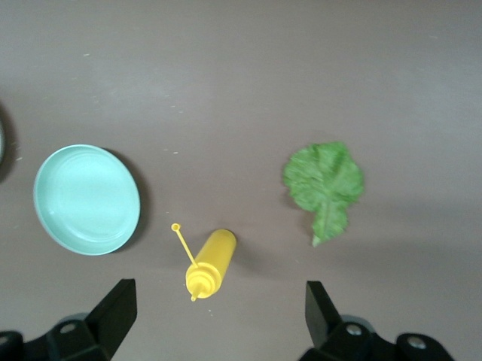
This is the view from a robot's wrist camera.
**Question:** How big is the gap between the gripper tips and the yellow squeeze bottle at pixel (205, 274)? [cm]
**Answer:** Roughly 21.0 centimeters.

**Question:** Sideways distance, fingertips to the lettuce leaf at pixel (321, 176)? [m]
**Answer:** Close to 0.138 meters to the right.

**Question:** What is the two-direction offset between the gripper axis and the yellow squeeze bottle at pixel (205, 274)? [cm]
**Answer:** You'd move 3.4 centimeters to the left and 7.9 centimeters down.

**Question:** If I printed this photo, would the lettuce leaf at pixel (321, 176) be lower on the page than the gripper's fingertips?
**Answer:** No.

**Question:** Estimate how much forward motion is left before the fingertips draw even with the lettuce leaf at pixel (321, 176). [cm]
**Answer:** Roughly 30.1 centimeters ahead of the tips.

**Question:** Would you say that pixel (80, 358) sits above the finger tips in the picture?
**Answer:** No.

